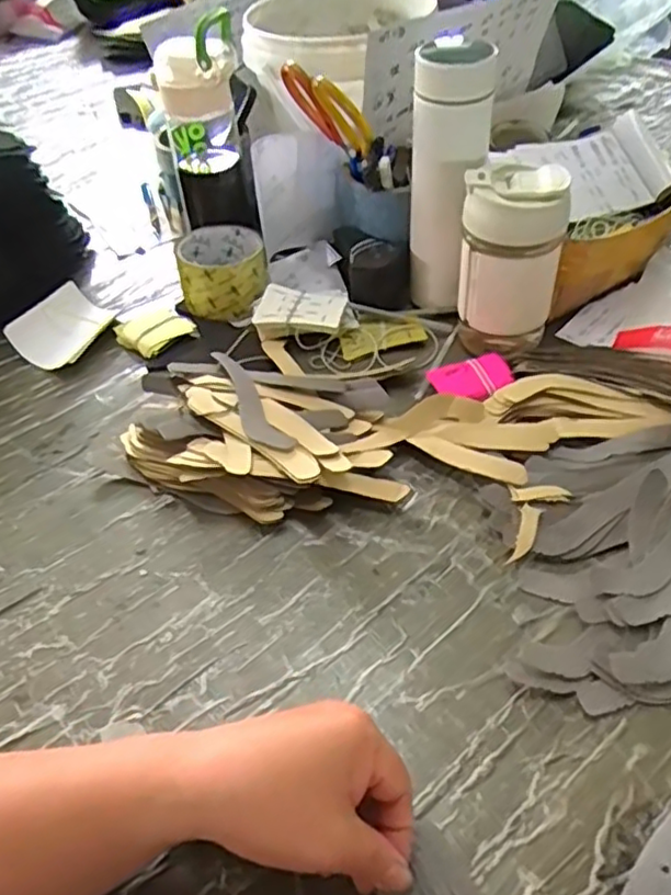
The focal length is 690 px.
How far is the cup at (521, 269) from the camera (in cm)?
58.1
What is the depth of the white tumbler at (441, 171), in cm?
61.6
